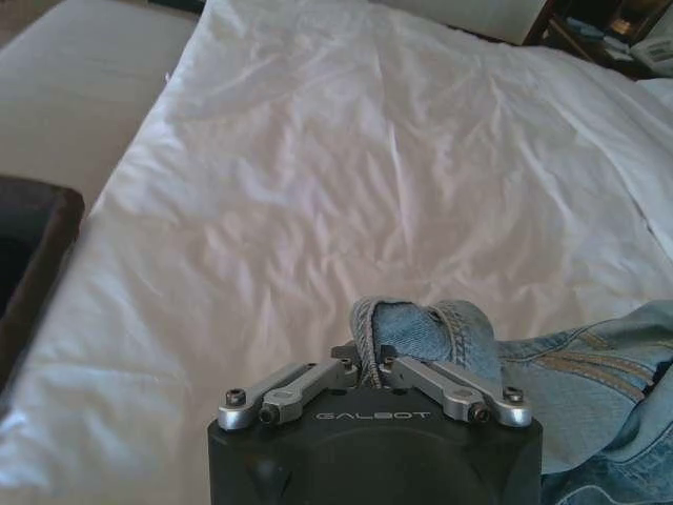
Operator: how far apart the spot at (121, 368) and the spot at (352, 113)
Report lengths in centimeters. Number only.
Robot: 66.6
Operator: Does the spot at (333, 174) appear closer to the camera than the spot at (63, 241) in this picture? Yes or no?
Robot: No.
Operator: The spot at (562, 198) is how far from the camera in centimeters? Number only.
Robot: 88.1
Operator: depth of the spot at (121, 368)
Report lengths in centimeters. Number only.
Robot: 40.0
